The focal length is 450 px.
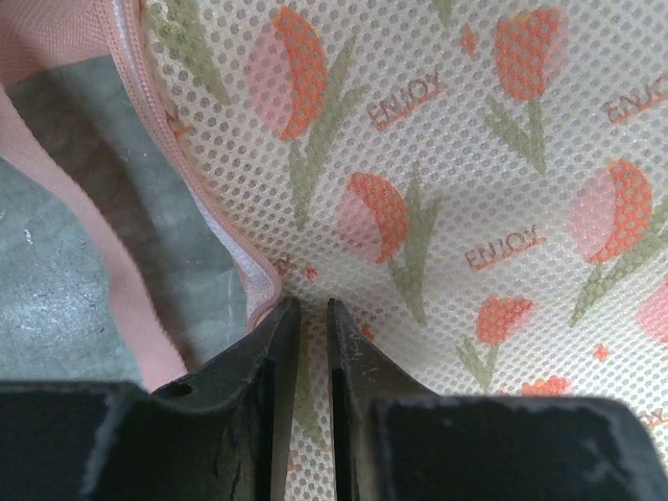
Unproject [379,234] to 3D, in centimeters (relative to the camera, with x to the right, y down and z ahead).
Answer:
(1.3, -0.5, 13.4)

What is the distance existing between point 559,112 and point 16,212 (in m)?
0.159

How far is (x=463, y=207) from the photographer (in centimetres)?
13.3

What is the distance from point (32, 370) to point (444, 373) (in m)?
0.137

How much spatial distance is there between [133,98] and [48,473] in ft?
0.358

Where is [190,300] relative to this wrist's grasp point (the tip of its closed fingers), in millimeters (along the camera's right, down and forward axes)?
(-41, -2, 1)

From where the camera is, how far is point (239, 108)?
0.389 feet

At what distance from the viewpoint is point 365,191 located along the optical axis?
12.9 centimetres

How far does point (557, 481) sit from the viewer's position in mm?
30

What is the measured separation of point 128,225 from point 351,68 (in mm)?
82

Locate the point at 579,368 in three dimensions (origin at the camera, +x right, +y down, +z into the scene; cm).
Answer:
(8.4, 4.0, 15.3)

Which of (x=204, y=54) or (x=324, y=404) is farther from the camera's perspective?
(x=324, y=404)

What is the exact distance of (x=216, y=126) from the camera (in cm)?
11.9

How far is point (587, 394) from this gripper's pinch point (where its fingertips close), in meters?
0.104

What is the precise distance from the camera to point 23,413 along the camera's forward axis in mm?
33

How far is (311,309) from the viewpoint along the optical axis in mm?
143

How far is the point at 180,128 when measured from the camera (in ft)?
0.390

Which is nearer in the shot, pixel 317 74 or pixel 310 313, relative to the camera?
pixel 317 74

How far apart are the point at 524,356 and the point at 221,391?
0.370ft

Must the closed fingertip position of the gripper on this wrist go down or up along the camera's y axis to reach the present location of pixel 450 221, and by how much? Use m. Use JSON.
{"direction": "up", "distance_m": 0.027}

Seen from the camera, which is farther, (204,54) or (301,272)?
(301,272)

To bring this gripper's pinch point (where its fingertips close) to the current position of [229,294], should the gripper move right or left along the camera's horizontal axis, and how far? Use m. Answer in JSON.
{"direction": "left", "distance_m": 0.028}

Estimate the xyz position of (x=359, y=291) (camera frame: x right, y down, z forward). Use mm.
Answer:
(8, 13, 141)

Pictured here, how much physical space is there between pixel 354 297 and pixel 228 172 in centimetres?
5.4

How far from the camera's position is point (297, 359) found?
5.71 inches
